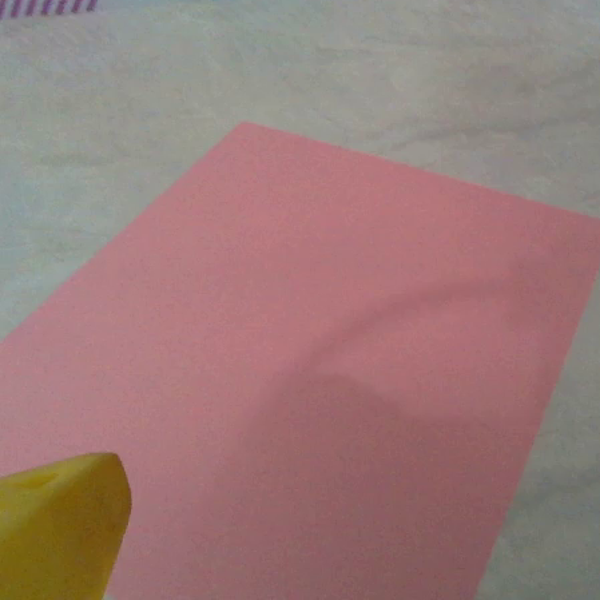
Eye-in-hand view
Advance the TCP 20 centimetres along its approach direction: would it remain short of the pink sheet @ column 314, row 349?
No.
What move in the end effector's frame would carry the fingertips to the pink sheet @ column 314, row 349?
Shift 2.5 centimetres left, 3.2 centimetres down and 9.0 centimetres forward.
